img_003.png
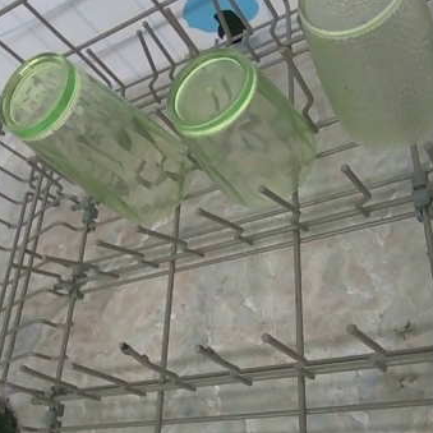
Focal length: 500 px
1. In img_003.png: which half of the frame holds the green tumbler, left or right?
left
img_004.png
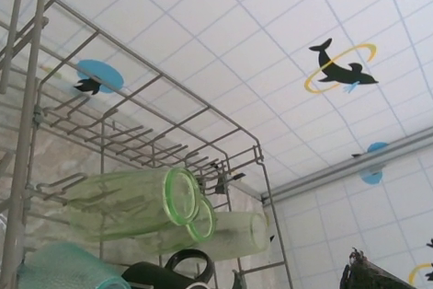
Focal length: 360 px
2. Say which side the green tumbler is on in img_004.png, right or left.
left
